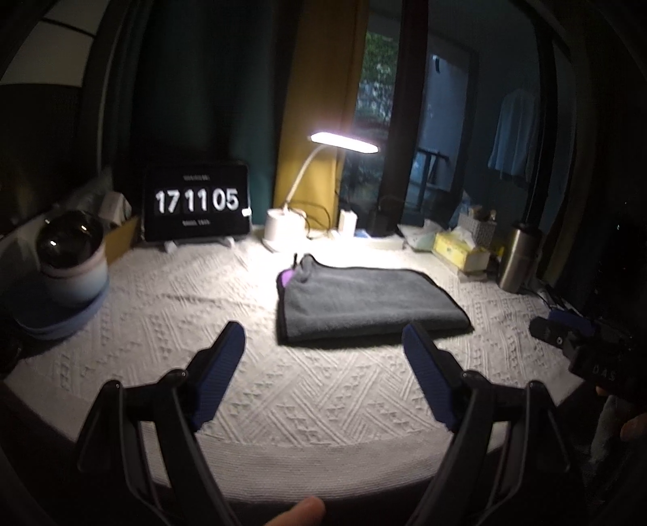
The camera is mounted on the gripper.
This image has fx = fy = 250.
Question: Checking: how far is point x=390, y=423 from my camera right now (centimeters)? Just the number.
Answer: 20.2

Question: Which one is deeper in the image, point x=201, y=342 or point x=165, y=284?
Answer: point x=165, y=284

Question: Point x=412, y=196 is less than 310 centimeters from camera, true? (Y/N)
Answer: Y

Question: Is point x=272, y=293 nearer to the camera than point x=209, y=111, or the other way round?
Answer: point x=272, y=293

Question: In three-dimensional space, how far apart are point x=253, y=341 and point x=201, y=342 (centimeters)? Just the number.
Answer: 6.5

